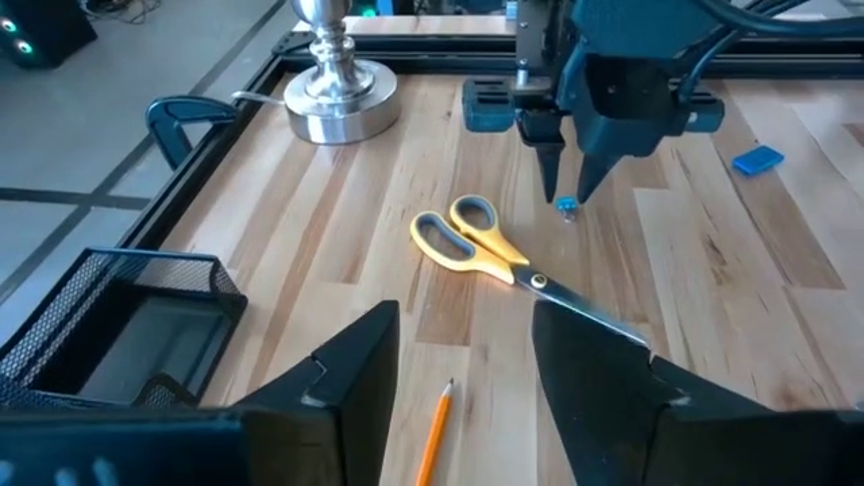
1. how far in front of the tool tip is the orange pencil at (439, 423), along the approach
around 0.114 m
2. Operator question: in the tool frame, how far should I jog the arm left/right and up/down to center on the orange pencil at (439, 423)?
left 0.008 m, then down 0.134 m
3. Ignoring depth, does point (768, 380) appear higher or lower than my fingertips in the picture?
lower
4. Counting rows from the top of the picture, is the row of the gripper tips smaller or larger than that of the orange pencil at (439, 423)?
smaller
